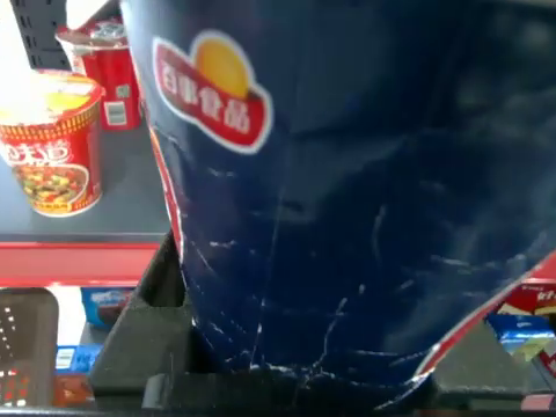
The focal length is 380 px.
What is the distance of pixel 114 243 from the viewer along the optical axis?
12.57 inches

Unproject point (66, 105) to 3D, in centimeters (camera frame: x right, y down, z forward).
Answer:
(-15.8, -7.7, 28.1)

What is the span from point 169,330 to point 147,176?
33.9cm

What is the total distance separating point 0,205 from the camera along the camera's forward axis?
32.9 centimetres

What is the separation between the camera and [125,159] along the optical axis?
0.41m

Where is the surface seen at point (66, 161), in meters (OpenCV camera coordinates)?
(-0.167, -0.037, 0.297)

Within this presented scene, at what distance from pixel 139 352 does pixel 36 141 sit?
0.870 ft

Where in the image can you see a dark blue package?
[345,209]

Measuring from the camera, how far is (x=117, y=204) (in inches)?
13.84

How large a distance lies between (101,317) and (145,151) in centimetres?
37.1

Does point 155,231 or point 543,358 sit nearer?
point 155,231

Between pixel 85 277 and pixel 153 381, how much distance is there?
0.30 meters

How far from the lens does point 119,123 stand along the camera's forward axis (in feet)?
1.44

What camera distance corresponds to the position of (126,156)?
16.08 inches

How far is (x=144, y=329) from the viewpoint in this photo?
0.07m

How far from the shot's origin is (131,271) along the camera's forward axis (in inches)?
12.95
